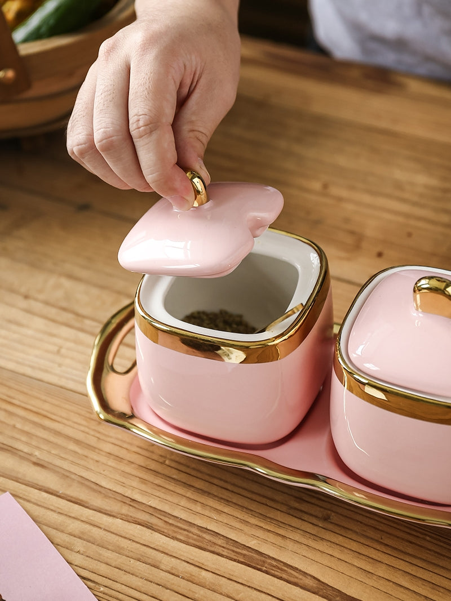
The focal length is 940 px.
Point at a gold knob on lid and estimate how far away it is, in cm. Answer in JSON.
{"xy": [198, 188], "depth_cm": 44.2}
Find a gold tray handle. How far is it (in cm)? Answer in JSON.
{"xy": [107, 370], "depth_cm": 50.8}
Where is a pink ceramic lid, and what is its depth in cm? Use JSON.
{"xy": [200, 232], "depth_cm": 42.9}
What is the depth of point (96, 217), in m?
0.667
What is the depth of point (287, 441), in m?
0.468
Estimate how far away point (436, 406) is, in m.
0.396
